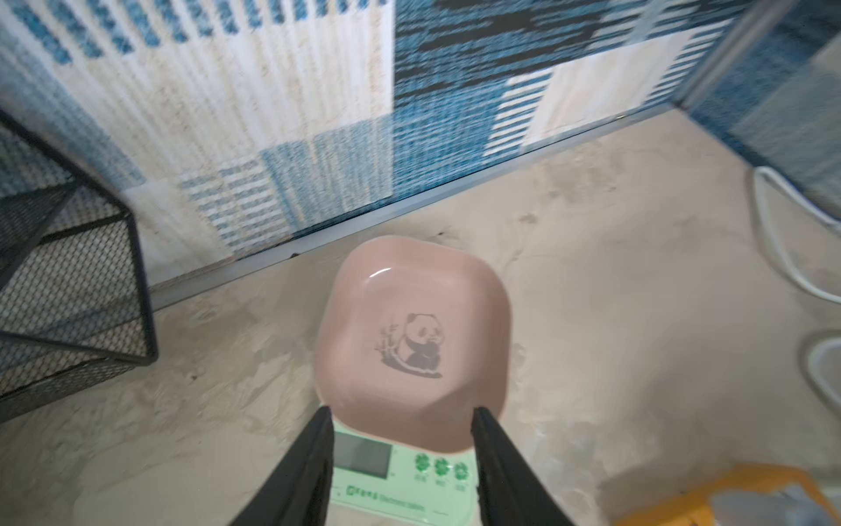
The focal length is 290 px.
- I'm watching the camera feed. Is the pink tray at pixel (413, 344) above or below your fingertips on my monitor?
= above
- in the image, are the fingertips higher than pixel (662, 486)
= yes
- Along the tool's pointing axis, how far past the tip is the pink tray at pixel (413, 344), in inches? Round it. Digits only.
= 5
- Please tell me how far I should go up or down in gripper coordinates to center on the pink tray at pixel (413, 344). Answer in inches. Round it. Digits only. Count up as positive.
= -4
